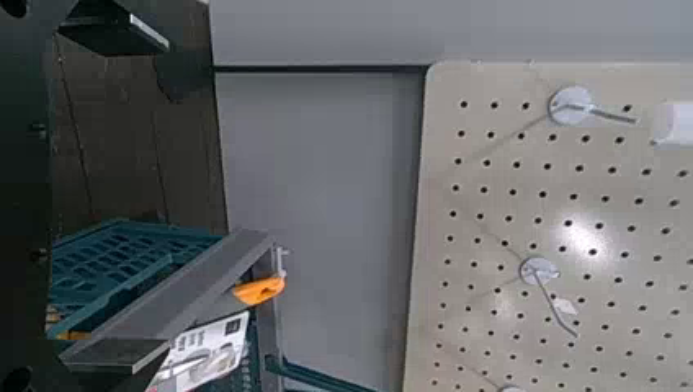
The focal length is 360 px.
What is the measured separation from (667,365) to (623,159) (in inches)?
9.38

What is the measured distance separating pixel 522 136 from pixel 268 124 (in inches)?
11.20

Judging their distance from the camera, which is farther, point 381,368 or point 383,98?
point 381,368

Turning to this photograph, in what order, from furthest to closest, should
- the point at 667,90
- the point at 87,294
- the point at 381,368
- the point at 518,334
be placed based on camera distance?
the point at 381,368 → the point at 518,334 → the point at 667,90 → the point at 87,294

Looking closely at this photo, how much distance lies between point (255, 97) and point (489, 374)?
1.464ft

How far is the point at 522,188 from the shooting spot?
0.364m

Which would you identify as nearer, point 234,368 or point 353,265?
point 234,368

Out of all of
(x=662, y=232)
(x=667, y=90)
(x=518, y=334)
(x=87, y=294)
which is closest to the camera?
(x=87, y=294)

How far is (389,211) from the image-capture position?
43.2 centimetres

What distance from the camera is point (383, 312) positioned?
47.7 centimetres

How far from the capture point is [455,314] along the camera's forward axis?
0.422 m

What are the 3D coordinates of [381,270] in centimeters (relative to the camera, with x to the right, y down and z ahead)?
(4.2, 9.1, 45.8)

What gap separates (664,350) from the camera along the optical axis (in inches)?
14.94

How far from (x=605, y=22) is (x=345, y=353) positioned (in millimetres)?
494

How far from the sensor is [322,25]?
386mm

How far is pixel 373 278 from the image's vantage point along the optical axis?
465 mm

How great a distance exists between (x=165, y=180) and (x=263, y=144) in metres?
0.121

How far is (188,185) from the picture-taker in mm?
420

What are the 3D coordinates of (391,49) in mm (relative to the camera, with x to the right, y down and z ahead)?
(45, -161, 377)

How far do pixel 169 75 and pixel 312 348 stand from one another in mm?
407

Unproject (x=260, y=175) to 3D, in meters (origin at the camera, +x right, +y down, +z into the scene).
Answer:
(-0.114, -0.032, 0.459)

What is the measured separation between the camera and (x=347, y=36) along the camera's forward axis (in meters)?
0.384

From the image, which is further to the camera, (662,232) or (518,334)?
(518,334)
